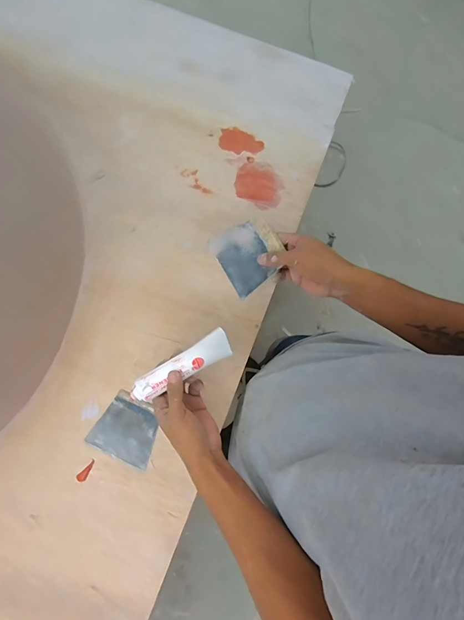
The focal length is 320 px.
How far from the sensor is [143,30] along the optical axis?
696mm

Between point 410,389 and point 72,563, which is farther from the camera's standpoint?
point 72,563

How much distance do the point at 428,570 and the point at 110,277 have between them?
56.2cm

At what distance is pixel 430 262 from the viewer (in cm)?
158.6

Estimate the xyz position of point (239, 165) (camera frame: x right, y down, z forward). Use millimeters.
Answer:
(14, -283, 632)

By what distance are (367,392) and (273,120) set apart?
0.57 meters

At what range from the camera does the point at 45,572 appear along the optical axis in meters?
0.50

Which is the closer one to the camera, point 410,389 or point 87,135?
point 410,389

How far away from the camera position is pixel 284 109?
0.65 metres

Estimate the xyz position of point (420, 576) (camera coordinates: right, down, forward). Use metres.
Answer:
(0.106, 0.150, 0.181)

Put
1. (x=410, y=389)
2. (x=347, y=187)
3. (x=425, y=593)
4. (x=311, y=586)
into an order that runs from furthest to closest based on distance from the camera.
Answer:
(x=347, y=187) → (x=311, y=586) → (x=410, y=389) → (x=425, y=593)

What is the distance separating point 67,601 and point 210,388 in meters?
0.39

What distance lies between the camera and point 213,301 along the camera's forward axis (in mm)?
579

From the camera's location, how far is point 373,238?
158.2cm

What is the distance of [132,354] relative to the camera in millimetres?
563

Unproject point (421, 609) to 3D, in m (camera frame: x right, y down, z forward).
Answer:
(0.102, 0.161, 0.173)

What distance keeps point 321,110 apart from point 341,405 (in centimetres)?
60.7

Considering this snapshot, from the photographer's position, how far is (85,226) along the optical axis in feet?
1.98

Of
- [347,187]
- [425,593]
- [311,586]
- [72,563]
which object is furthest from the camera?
[347,187]

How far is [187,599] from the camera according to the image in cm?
124.8

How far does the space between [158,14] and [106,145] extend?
0.34 metres

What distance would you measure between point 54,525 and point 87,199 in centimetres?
56.1

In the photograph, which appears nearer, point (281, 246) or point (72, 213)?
point (281, 246)
